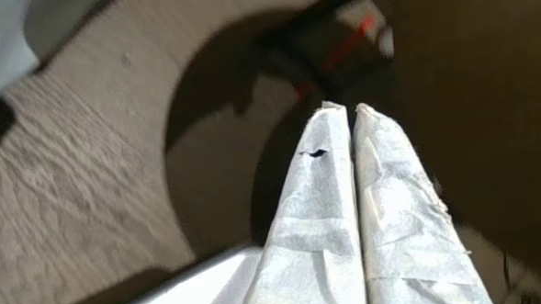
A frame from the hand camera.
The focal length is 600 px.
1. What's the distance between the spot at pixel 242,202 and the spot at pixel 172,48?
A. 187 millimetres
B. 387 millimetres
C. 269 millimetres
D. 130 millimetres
C
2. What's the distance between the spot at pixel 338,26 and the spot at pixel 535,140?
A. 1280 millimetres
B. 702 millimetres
B
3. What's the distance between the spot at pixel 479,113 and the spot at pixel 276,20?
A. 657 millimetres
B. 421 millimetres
A
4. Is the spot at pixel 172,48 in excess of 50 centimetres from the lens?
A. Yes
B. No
A
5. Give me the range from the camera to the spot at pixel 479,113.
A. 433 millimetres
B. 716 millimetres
A
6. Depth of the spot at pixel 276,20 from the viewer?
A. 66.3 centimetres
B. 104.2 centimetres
B
